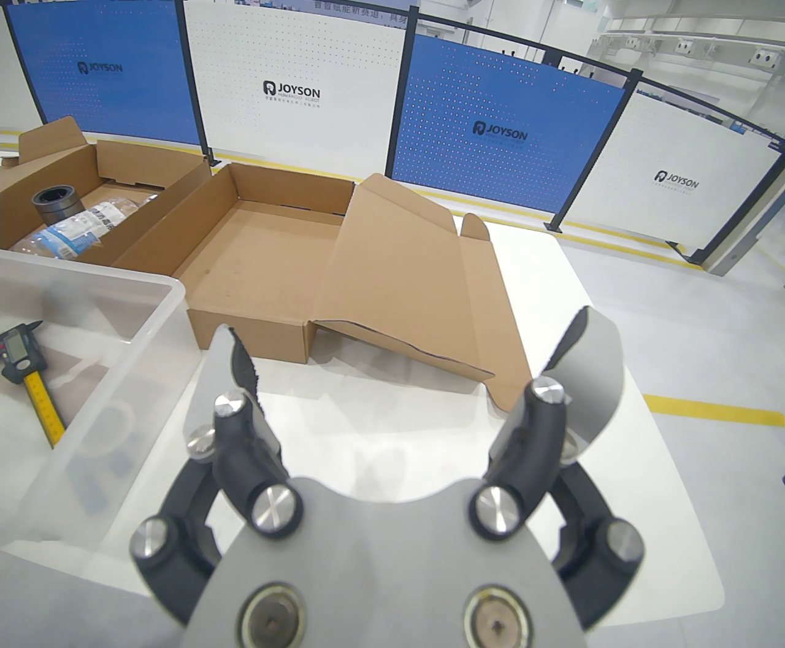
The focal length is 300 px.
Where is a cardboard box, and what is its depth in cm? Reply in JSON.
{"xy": [265, 255], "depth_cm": 42.8}
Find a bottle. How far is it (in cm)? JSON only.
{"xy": [86, 230], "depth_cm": 32.1}
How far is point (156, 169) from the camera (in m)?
0.475
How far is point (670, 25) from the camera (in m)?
2.220
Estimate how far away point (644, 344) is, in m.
1.635
